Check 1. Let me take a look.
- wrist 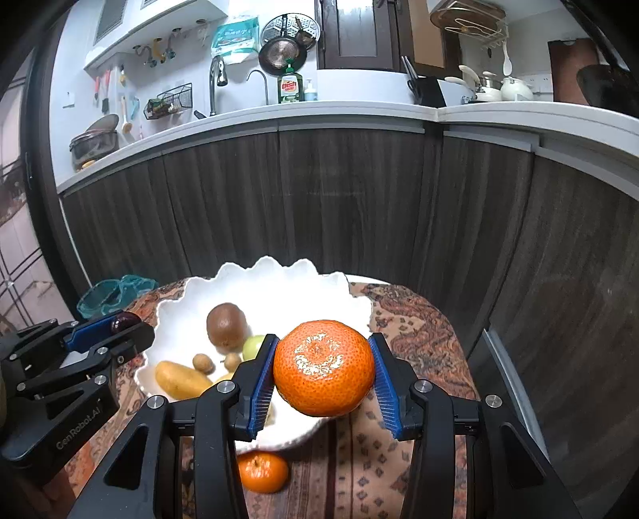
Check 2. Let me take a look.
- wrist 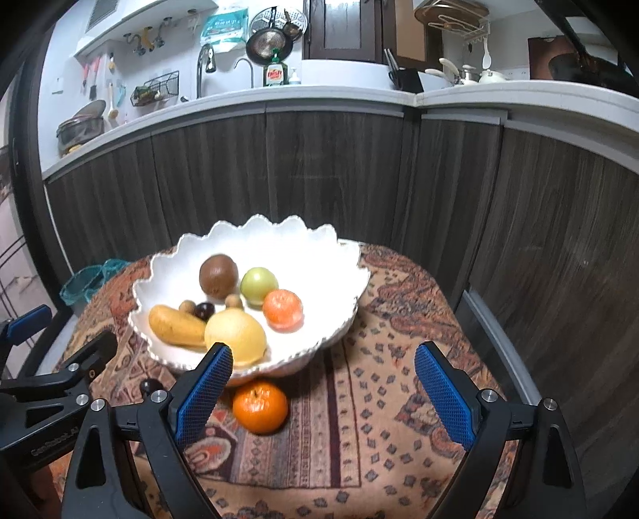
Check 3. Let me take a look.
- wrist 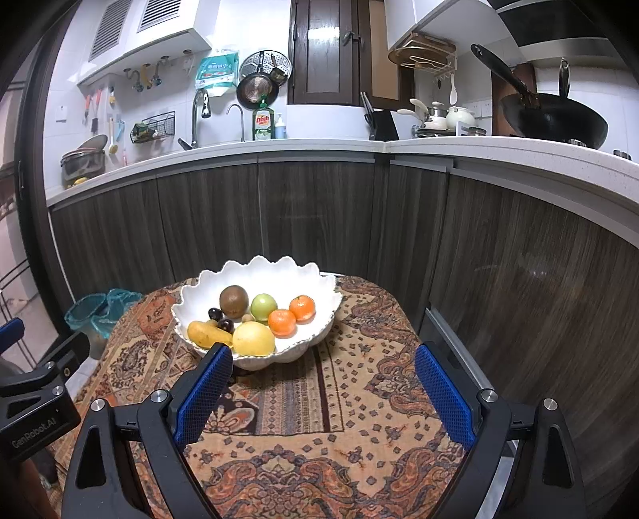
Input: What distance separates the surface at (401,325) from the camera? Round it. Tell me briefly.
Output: The depth at the surface at (401,325) is 0.42 m.
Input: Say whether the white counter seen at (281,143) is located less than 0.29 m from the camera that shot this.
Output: nope
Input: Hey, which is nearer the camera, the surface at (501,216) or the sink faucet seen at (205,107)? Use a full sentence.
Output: Comparing the surface at (501,216) with the sink faucet seen at (205,107), the nearer to the camera is the surface at (501,216).
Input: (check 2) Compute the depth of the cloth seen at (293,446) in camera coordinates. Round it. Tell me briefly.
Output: The cloth seen at (293,446) sits 0.17 m from the camera.
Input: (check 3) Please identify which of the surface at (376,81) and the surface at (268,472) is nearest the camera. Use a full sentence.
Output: Between the surface at (376,81) and the surface at (268,472), the lens is nearest to the surface at (268,472).
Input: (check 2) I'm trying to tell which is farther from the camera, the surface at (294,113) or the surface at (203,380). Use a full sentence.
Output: Checking the surface at (294,113) against the surface at (203,380), the farther from the camera turns out to be the surface at (294,113).
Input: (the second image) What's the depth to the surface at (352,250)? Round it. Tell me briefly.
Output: The surface at (352,250) is at a depth of 0.31 m.
